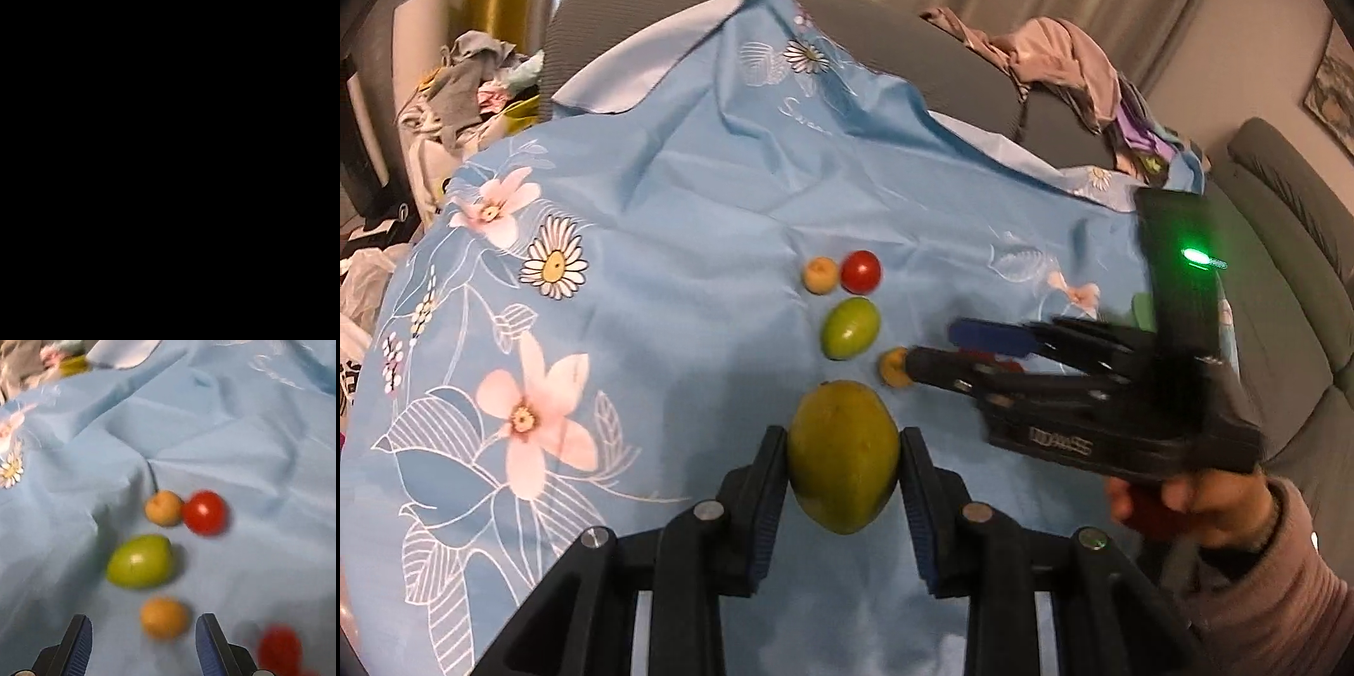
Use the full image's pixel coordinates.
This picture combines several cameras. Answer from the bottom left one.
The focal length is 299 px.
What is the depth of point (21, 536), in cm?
24.1
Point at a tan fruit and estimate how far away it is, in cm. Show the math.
Location: (164, 617)
Opposite edges: (165, 597), (165, 640)
Size in pixels = 640 - 597 = 43 px
Real size ≈ 2.5 cm
Distance = focal length · real size / size in pixels = 299 · 2.5 / 43 = 17.4 cm
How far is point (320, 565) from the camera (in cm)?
17.9
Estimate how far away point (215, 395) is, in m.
0.307
